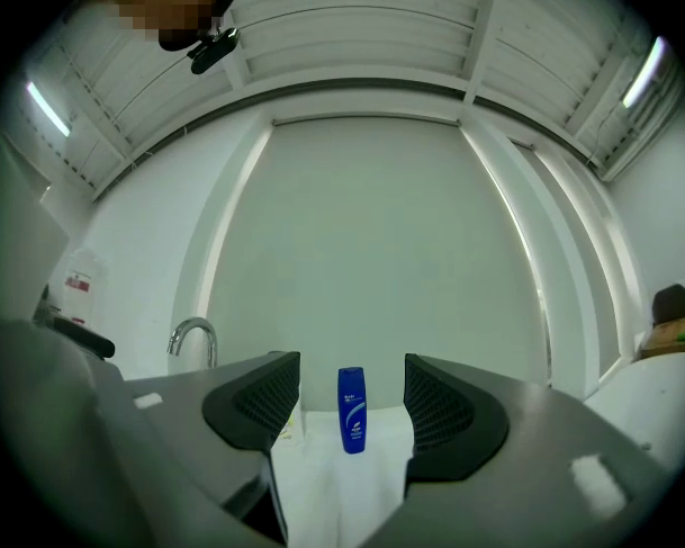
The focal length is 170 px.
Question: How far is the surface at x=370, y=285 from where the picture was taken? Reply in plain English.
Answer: The camera is separated from the surface at x=370, y=285 by 57.0 centimetres.

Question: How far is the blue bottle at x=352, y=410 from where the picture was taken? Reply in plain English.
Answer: The camera is separated from the blue bottle at x=352, y=410 by 26.9 centimetres.

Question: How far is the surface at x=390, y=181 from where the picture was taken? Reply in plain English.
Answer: The camera is separated from the surface at x=390, y=181 by 73.9 centimetres.

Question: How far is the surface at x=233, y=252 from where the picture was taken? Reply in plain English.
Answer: The camera is separated from the surface at x=233, y=252 by 65.5 centimetres.

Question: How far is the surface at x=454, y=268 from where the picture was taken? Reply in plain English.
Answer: The camera is separated from the surface at x=454, y=268 by 57.1 centimetres.

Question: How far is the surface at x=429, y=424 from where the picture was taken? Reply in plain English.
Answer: The camera is separated from the surface at x=429, y=424 by 6.1 centimetres.

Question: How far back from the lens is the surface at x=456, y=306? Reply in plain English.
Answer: From the lens, the surface at x=456, y=306 is about 52.3 centimetres away.

